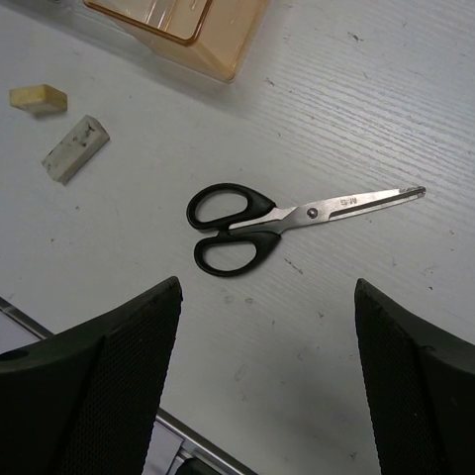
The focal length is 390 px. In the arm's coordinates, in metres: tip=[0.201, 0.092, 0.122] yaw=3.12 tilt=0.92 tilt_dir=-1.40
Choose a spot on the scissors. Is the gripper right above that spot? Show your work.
Scissors: pixel (259, 225)
Spot straight below the gripper: (314, 269)
Error right in the image ≈ -0.037 m
Error up in the image ≈ 0.029 m
Image right, in the arm's axes = (cos(yaw), sin(yaw)) = (cos(3.12), sin(3.12)) = (-1.000, 0.022)
Image up, in the arm's axes = (-sin(yaw), cos(yaw)) = (-0.022, -1.000)
Move = error right × image right + error up × image up = -0.037 × (-1.000, 0.022) + 0.029 × (-0.022, -1.000) = (0.036, -0.030) m
New position = tip + move = (0.201, 0.092) + (0.036, -0.030) = (0.237, 0.062) m
Distance to move = √(0.036² + (-0.030)²) = 0.047 m
Lined up (within 0.02 m)? 0.047 ≥ 0.02, so no
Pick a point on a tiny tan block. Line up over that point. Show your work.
Tiny tan block: pixel (40, 99)
Spot straight below the gripper: (314, 269)
Error right in the image ≈ -0.202 m
Error up in the image ≈ 0.123 m
Image right, in the arm's axes = (cos(yaw), sin(yaw)) = (cos(3.12), sin(3.12)) = (-1.000, 0.022)
Image up, in the arm's axes = (-sin(yaw), cos(yaw)) = (-0.022, -1.000)
Move = error right × image right + error up × image up = -0.202 × (-1.000, 0.022) + 0.123 × (-0.022, -1.000) = (0.199, -0.127) m
New position = tip + move = (0.201, 0.092) + (0.199, -0.127) = (0.400, -0.035) m
Distance to move = √(0.199² + (-0.127)²) = 0.236 m
Lined up already (within 0.02 m)? 0.236 ≥ 0.02, so no
